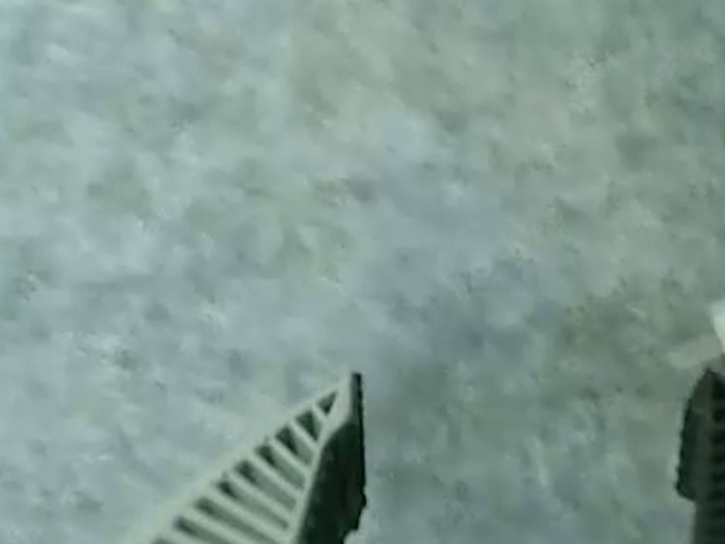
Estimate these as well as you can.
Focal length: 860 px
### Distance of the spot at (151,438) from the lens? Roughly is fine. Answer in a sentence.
From where the picture was taken, the spot at (151,438) is about 16 cm away.

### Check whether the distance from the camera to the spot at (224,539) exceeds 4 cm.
Yes.

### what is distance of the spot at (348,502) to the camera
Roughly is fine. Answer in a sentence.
Relative to the camera, the spot at (348,502) sits at a depth of 12 cm.

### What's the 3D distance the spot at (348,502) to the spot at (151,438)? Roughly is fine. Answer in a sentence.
Taking depth into account, the spot at (348,502) and the spot at (151,438) are 5 cm apart.

